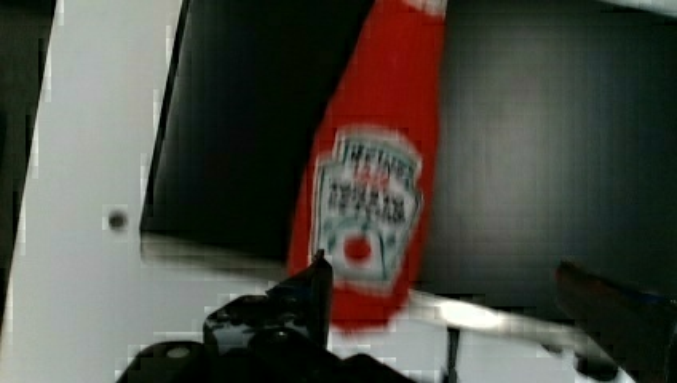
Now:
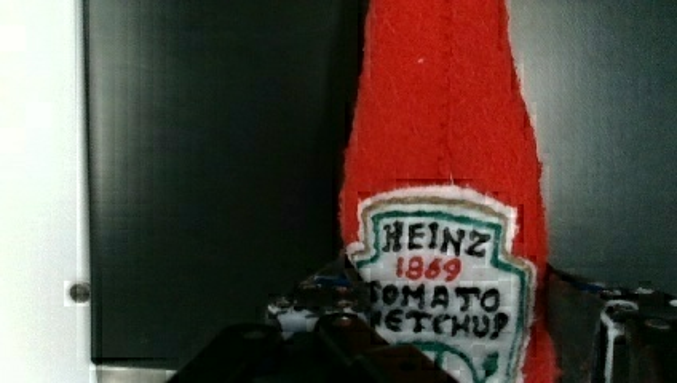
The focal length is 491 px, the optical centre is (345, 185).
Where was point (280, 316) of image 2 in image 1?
on the gripper
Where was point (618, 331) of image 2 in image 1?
on the gripper
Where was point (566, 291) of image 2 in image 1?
on the gripper
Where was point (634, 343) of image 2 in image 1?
on the gripper
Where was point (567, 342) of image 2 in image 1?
on the gripper
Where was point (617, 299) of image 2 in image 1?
on the gripper
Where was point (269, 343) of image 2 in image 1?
on the gripper
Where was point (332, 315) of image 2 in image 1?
on the gripper
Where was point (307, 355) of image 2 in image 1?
on the gripper
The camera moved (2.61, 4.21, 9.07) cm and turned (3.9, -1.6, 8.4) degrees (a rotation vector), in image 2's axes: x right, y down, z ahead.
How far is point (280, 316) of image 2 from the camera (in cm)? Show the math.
Same point in image 1: it moves with the camera, so can't triangulate
Depth by eye ~ 11.5 cm
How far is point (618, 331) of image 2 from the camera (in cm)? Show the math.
Same point in image 1: it moves with the camera, so can't triangulate
Depth by eye ~ 11.4 cm
